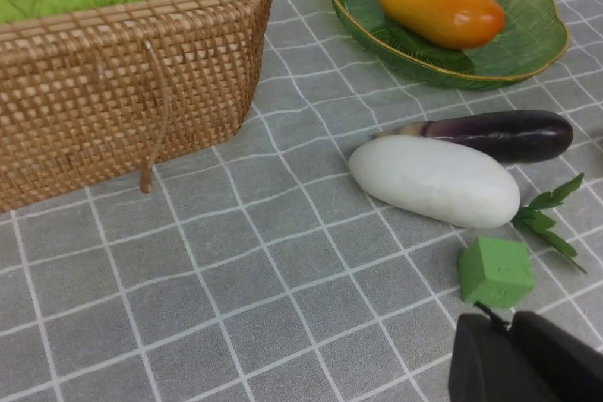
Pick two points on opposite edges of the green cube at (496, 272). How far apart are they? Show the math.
Real span ~ 4.8 cm
Endpoints: (459, 272), (532, 272)
Apparent span = 532 - 459 = 73 px
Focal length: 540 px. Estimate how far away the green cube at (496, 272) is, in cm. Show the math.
Depth = focal length * real span / apparent span = 540 * 4.8 / 73 = 35.5 cm
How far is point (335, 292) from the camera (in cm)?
36.8
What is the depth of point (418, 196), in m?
0.38
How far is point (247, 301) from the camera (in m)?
0.35
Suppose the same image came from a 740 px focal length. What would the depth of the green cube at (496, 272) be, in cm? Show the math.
Depth = focal length * real span / apparent span = 740 * 4.8 / 73 = 48.7 cm
